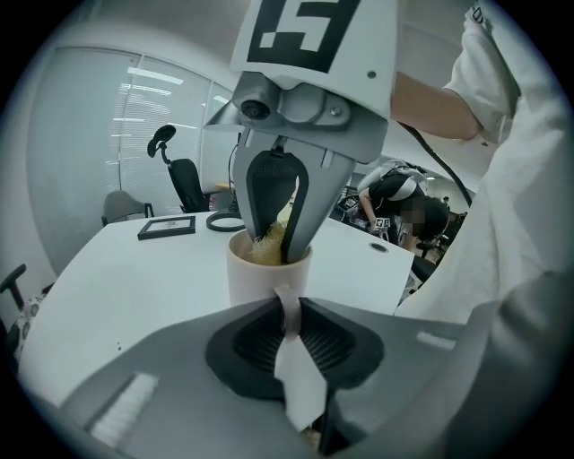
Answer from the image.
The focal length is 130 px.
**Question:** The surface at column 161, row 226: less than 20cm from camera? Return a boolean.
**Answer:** False

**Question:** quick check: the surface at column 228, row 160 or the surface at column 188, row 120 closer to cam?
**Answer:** surface at column 188, row 120

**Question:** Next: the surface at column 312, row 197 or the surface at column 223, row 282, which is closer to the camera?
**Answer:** surface at column 312, row 197

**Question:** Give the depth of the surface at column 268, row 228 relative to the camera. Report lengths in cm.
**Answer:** 13.1

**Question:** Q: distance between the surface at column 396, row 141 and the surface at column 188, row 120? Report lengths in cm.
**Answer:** 460.1

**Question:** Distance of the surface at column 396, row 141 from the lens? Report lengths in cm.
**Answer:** 268.2

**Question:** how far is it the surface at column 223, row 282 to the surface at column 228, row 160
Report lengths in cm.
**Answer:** 252.4

